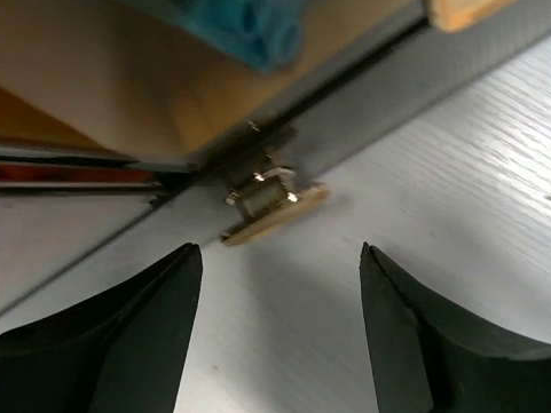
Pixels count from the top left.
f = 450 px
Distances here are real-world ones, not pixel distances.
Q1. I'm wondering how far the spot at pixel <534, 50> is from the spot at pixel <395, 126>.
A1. 5.5 cm

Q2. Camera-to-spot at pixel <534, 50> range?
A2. 15.4 cm

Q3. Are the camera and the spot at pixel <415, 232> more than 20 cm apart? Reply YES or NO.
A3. NO

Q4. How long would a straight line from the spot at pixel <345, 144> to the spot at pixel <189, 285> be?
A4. 7.5 cm

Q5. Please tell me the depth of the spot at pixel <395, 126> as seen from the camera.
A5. 17.4 cm

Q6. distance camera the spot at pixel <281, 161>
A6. 14.7 cm

